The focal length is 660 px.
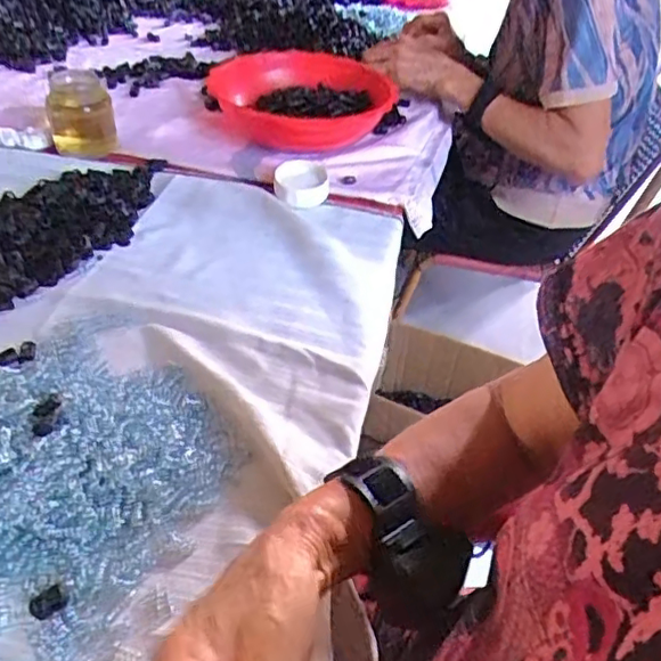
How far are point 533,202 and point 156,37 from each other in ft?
2.345

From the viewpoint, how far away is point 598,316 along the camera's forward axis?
0.331m

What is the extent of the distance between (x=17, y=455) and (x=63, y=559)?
7.6cm

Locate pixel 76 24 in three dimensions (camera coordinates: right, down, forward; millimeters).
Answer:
(-399, -482, 1045)

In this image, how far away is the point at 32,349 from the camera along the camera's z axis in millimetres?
533

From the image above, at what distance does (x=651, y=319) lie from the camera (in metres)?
0.277

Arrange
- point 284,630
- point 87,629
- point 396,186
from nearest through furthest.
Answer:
point 284,630, point 87,629, point 396,186

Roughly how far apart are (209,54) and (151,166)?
1.862ft

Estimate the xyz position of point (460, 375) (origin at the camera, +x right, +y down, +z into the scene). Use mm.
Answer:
(223, 77, 1134)

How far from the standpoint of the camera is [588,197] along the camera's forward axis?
102.1 cm

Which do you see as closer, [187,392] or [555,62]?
[187,392]

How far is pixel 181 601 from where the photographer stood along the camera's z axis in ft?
1.284

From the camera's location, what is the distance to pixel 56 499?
0.413 metres

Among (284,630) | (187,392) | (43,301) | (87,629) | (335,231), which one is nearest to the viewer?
(284,630)

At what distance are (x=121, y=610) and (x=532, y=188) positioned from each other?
2.840 ft

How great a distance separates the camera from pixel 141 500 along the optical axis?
43.2 centimetres

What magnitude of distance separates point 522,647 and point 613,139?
2.855ft

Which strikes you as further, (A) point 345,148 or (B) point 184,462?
(A) point 345,148

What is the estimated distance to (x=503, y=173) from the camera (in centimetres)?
103.9

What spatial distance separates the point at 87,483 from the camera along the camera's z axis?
1.395 ft

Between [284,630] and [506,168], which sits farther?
[506,168]

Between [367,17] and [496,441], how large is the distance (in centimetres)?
119.8

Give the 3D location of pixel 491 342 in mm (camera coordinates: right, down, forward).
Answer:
(357, 27, 1470)
